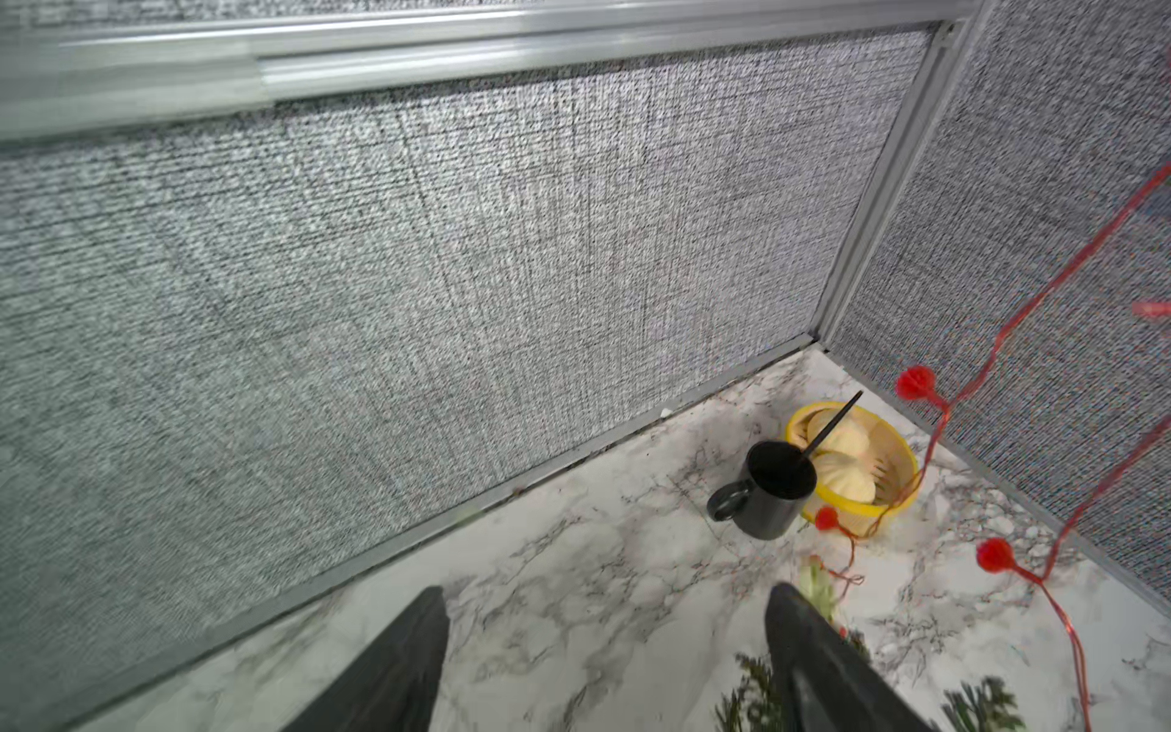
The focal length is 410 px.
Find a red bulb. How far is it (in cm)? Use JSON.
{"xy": [994, 552], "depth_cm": 50.9}
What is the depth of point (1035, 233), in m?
0.509
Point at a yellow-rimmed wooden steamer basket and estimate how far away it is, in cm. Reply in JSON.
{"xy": [888, 459], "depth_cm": 55.6}
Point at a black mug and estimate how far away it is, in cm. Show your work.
Pixel: (762, 501)
Opposite edges: (738, 526), (799, 448)
Size in the image = √((799 - 738)² + (526 - 448)²) = 99 px
Real size ≈ 11.7 cm
Depth = focal length × real size / size in the image = 410 × 11.7 / 99 = 48.5 cm
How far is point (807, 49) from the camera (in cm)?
43.3
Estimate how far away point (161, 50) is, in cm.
21.4
